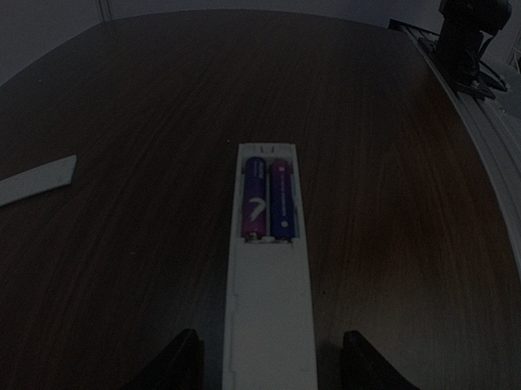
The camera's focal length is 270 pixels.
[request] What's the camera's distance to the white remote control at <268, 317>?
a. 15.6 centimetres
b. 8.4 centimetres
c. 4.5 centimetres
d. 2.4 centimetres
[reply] b
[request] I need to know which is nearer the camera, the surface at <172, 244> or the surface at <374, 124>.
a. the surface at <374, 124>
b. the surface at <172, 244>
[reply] b
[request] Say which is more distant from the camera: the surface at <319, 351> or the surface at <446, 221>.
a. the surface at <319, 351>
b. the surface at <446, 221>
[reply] b
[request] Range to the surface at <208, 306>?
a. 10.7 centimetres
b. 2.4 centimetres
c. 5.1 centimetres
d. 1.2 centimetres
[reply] a
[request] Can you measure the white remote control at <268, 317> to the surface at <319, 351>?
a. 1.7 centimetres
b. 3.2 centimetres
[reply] b
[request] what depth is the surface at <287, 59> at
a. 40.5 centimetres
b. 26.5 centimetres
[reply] b
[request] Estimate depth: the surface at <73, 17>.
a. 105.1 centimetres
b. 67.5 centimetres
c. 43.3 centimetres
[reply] c
